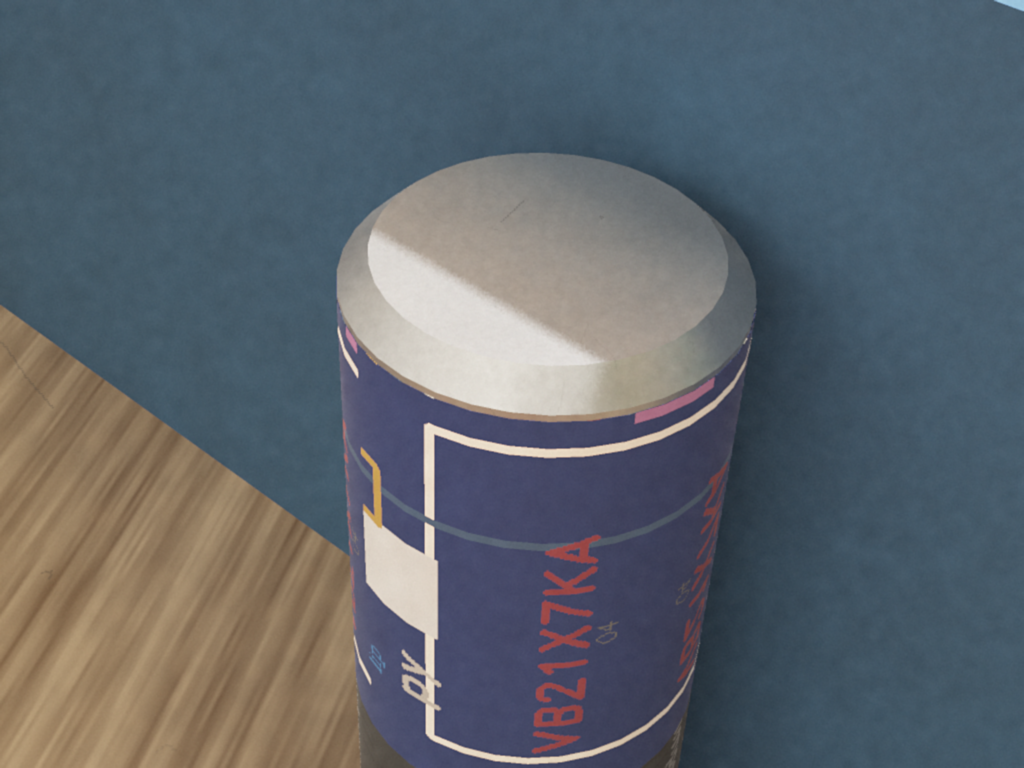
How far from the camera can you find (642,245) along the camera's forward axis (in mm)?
196

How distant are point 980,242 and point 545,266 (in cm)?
5.3

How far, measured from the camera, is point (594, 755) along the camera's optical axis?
8.72 inches

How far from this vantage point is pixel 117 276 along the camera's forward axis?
34.6 centimetres

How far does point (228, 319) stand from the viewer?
12.64 inches

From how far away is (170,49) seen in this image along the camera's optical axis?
287 mm

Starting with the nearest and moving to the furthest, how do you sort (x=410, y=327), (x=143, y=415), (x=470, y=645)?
(x=410, y=327) → (x=470, y=645) → (x=143, y=415)

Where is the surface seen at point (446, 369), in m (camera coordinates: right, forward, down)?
(-0.008, 0.179, -0.002)

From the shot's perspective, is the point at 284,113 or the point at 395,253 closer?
the point at 395,253

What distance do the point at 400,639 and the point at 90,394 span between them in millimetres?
184

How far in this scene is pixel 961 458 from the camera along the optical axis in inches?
8.11

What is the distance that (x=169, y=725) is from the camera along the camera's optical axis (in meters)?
0.300

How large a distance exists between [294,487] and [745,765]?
0.118 m

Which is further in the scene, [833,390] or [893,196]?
[833,390]

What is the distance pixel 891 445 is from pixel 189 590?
16.8 cm

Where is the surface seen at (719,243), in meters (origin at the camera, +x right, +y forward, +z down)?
(0.026, 0.197, -0.018)

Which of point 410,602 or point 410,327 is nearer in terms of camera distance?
point 410,327

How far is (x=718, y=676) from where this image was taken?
0.266 meters

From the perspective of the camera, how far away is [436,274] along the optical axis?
190 mm

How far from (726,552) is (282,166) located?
106 millimetres

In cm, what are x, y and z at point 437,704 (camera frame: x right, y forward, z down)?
(-1.0, 21.6, 4.5)

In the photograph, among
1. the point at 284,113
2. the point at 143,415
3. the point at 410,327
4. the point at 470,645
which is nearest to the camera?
the point at 410,327

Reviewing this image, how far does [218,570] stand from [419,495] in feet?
0.494
